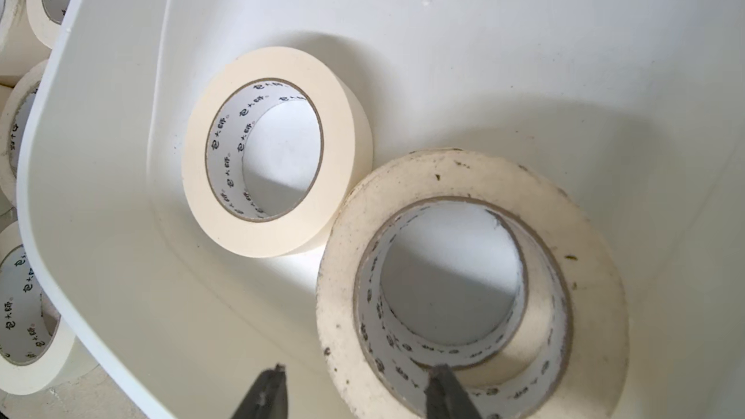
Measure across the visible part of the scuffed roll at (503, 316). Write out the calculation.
Real size ≈ 11.2 cm
Edge pixels: (317, 298), (627, 328)
Size in the image = sqrt((627 - 317)^2 + (328 - 298)^2) = 311 px
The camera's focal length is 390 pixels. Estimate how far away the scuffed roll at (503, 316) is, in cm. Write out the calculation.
Distance from the camera = focal length * real size / size in the image = 390 * 11.2 / 311 = 14.0 cm
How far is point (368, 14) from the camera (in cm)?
25.6
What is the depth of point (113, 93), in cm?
24.5
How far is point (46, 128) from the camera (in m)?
0.219
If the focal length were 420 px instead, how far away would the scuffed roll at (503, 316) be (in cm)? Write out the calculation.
Distance from the camera = focal length * real size / size in the image = 420 * 11.2 / 311 = 15.1 cm
